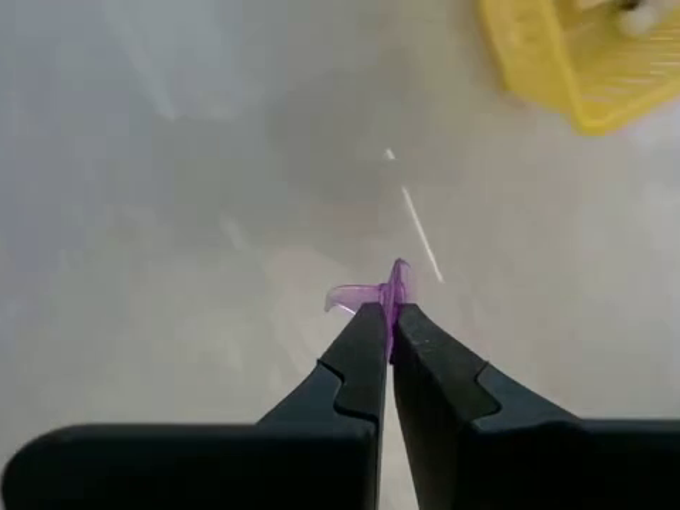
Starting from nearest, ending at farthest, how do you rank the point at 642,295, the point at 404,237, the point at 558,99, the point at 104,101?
the point at 558,99
the point at 104,101
the point at 404,237
the point at 642,295

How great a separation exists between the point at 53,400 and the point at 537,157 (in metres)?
0.227

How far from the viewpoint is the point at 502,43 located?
170mm

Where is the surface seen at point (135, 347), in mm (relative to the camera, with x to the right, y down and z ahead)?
(-84, 38, 191)

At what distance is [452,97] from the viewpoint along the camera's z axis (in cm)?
18.5

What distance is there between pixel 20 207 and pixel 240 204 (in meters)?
0.080

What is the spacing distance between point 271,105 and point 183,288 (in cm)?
8.0

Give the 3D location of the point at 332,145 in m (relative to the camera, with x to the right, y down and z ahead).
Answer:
(-0.003, -0.043, 0.183)

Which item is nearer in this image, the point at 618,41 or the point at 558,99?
the point at 558,99

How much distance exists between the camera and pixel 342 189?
0.188 metres

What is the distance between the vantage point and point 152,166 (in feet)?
0.577

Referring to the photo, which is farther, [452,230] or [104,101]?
[452,230]

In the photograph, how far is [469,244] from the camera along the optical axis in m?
0.202

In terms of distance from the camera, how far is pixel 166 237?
0.183 metres

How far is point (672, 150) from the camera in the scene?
0.206 m

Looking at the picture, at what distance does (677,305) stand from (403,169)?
16.0 centimetres

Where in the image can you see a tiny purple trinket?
[377,295]

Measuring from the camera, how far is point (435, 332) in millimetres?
89
